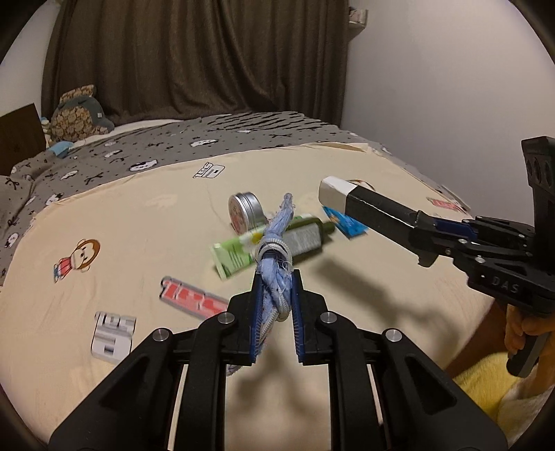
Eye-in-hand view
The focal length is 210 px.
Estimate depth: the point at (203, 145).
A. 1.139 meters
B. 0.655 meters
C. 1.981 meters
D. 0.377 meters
B
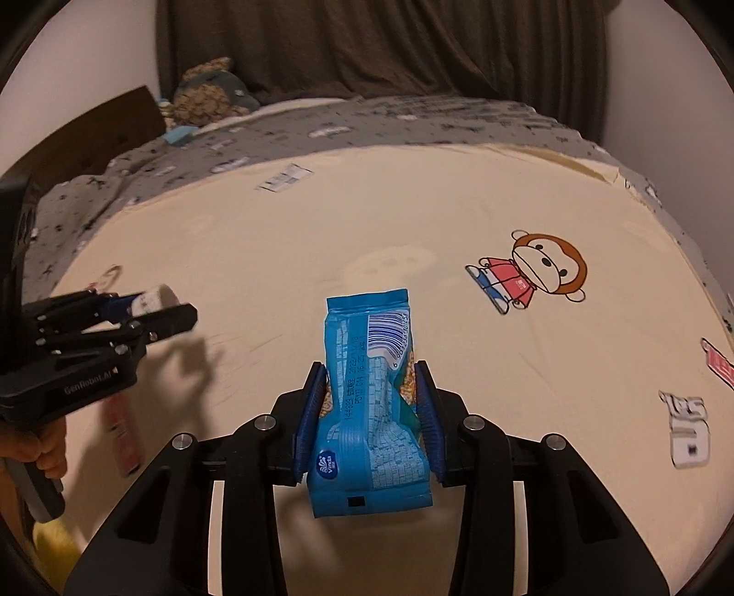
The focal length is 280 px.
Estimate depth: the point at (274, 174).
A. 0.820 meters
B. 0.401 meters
B
